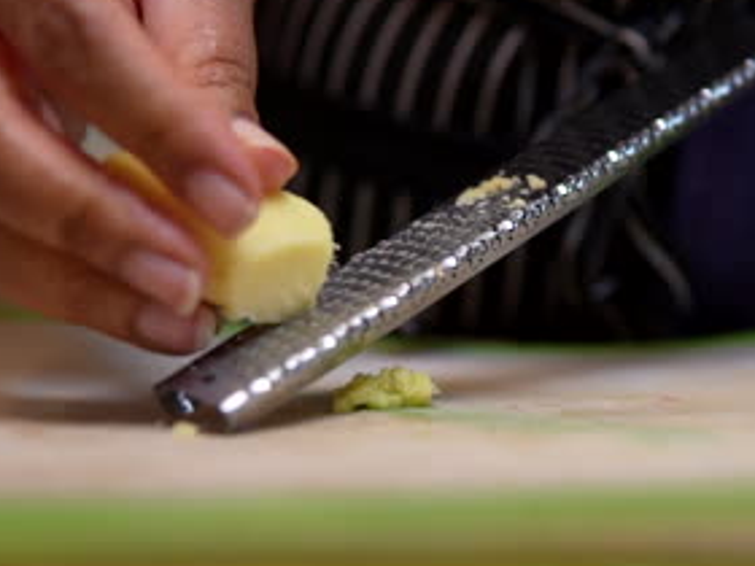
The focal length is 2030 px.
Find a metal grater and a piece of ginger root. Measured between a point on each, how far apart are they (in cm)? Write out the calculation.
Metal grater: at (492, 222), depth: about 50.4 cm
Piece of ginger root: at (252, 254), depth: about 45.5 cm
Offset in the image plane: about 5.3 cm
Depth offset = 50.4 - 45.5 = 4.9 cm
Total distance = sqrt(offset in the image plane^2 + depth offset^2) = sqrt(5.3^2 + 4.9^2) = 7.2 cm
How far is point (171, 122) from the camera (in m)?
0.438
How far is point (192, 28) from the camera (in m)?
0.478
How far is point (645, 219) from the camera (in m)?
0.705
